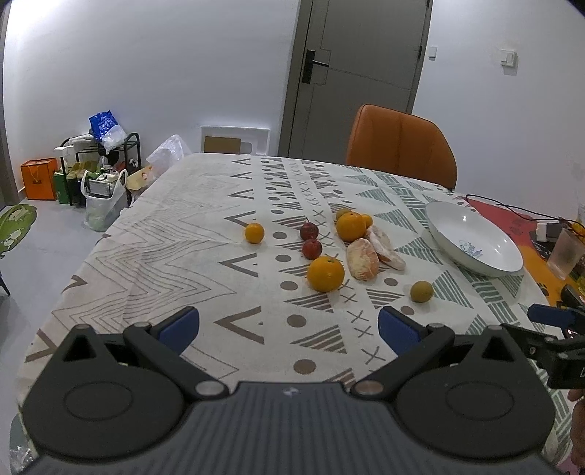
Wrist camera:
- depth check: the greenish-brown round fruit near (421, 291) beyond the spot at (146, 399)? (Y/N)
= Y.
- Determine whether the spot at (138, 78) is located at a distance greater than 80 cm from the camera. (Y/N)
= Y.
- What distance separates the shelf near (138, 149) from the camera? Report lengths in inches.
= 64.7
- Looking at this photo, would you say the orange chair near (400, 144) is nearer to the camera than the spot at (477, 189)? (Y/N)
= Y.
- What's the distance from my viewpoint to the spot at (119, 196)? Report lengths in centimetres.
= 143.5
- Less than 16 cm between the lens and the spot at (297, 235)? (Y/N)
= N.
